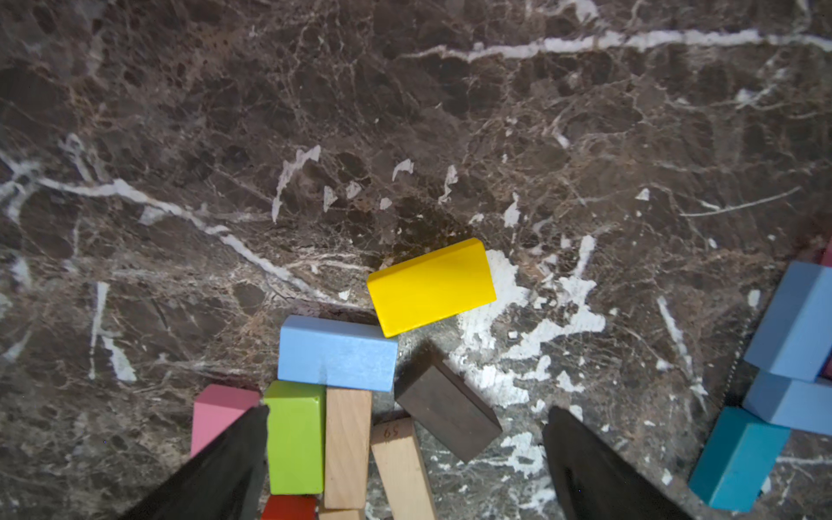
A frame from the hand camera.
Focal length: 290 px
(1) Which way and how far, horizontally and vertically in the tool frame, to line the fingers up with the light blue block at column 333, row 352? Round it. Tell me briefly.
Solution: You'd move 4 centimeters left and 2 centimeters down.
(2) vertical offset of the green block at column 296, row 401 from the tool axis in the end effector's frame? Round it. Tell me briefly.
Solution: It's 5 centimeters down.
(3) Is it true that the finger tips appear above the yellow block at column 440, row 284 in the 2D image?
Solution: No.
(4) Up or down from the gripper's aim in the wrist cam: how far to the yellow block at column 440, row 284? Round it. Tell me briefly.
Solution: A correction of 1 centimeter up.
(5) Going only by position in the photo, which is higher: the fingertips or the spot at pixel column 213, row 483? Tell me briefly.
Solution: The fingertips are higher in the photo.
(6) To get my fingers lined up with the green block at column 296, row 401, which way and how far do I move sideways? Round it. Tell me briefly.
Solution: Close to 6 centimeters left.
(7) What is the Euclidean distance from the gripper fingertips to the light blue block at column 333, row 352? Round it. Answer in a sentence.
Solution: The fingertips are 7 centimeters from the light blue block at column 333, row 352.
